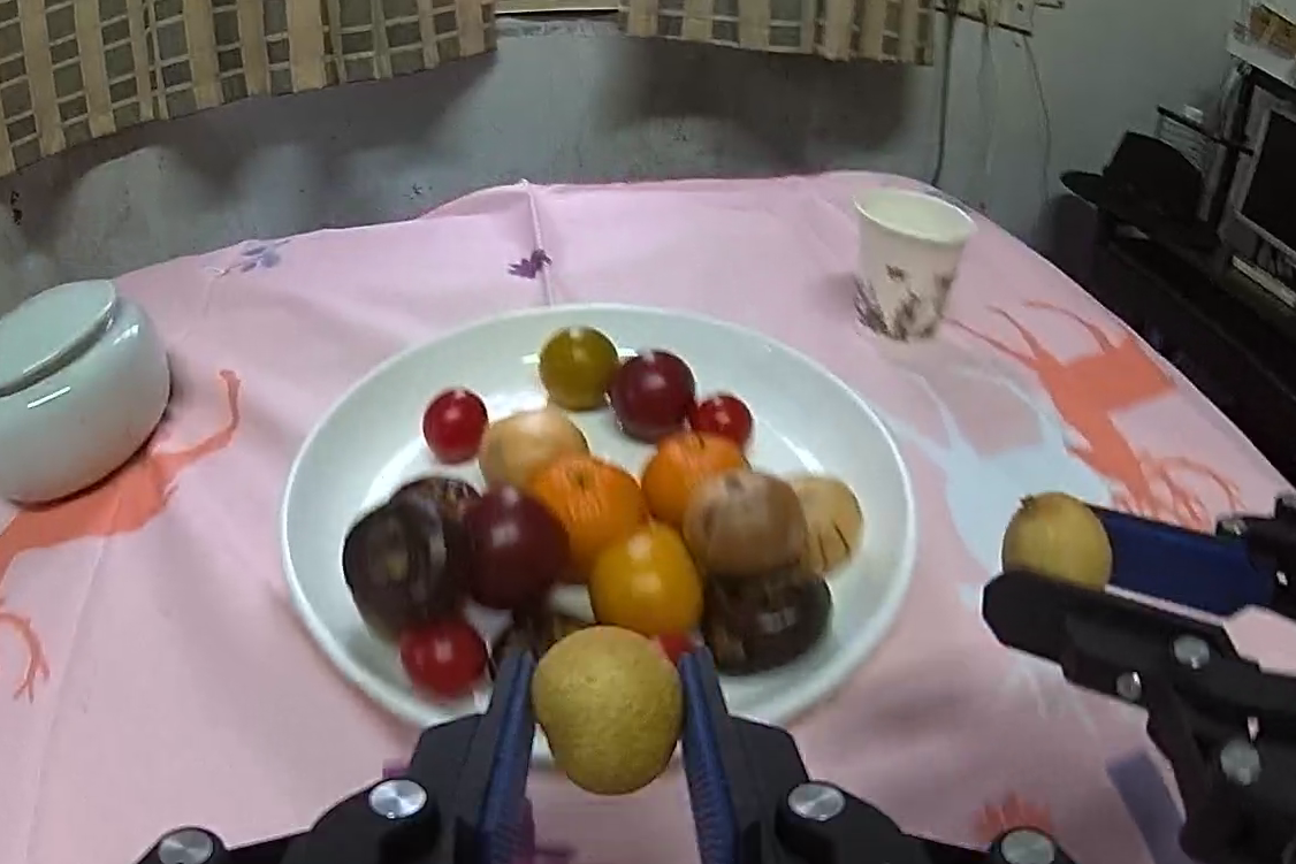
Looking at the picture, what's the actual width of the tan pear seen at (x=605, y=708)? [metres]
0.023
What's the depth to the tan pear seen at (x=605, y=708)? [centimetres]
10.4
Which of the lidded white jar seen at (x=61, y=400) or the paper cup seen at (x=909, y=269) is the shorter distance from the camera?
lidded white jar
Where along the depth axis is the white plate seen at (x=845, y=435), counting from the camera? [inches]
12.1
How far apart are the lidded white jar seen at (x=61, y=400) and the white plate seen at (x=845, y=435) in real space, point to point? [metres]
0.384
